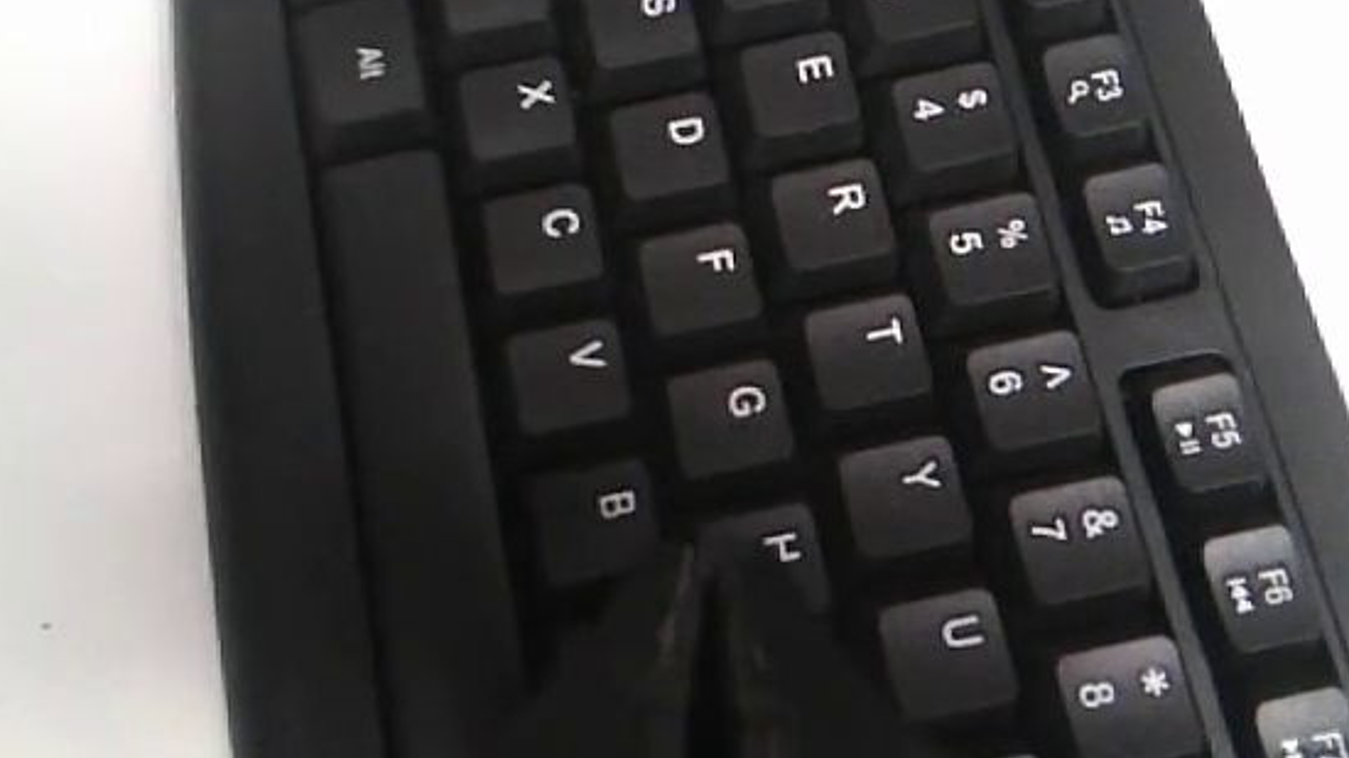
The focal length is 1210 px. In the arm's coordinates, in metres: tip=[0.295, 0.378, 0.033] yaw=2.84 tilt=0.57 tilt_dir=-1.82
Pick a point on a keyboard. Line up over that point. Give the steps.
Keyboard: at (734, 185)
Going straight down, the gripper lands at: (706, 682)
Gap right in the picture ≈ 0.003 m
Gap up in the picture ≈ 0.065 m
Picture right, in the arm's axes = (cos(yaw), sin(yaw)) = (cos(2.84), sin(2.84)) = (-0.955, 0.297)
Picture up, in the arm's axes = (-sin(yaw), cos(yaw)) = (-0.297, -0.955)
Move = gap right × picture right + gap up × picture up = 0.003 × (-0.955, 0.297) + 0.065 × (-0.297, -0.955) = (-0.022, -0.061) m
Goal = tip + move = (0.295, 0.378) + (-0.022, -0.061) = (0.273, 0.317) m
Distance to move = √((-0.022)² + (-0.061)²) = 0.065 m
Lined up before the move (within 0.02 m)? 0.065 ≥ 0.02, so no
